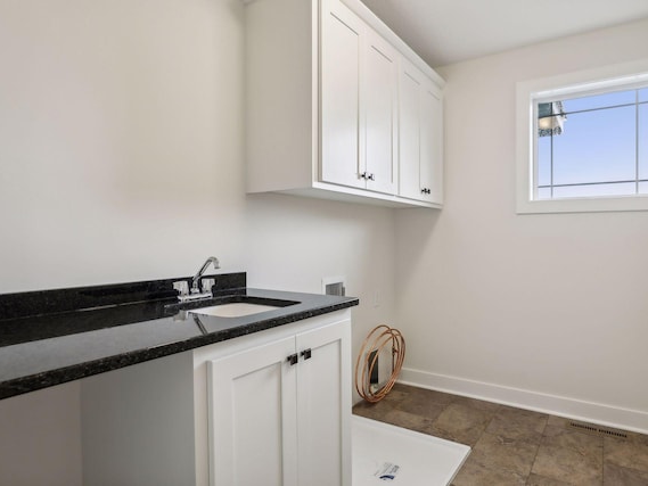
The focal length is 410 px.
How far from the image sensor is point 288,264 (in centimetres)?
227

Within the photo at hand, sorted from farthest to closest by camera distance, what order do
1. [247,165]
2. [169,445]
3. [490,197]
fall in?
[490,197] > [247,165] > [169,445]

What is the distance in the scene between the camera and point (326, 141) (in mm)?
1848

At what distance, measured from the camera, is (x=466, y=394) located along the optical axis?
3.04 metres

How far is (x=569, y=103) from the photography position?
2.79m

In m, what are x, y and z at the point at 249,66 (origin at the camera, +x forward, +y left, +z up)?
(2.02, 0.36, 0.87)

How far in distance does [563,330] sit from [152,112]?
9.17 ft

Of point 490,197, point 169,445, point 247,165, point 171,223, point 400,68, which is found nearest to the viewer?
point 169,445

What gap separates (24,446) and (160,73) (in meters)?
1.40

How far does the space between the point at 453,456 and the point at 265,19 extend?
7.98ft

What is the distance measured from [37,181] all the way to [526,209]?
2778 millimetres

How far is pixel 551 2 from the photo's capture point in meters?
2.28

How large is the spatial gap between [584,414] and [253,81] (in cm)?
288

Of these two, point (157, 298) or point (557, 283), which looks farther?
point (557, 283)

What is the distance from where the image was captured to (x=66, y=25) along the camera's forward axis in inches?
55.1

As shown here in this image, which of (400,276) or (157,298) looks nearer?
(157,298)

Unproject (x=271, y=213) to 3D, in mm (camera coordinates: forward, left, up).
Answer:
(2167, 275, 157)

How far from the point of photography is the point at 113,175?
5.00ft

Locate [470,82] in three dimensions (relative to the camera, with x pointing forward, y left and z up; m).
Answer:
(3.05, -1.12, 1.22)

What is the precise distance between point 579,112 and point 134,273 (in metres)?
2.95

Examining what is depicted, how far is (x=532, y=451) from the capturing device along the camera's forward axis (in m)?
2.22

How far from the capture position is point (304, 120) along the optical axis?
1.81m

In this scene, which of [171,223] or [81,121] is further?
[171,223]
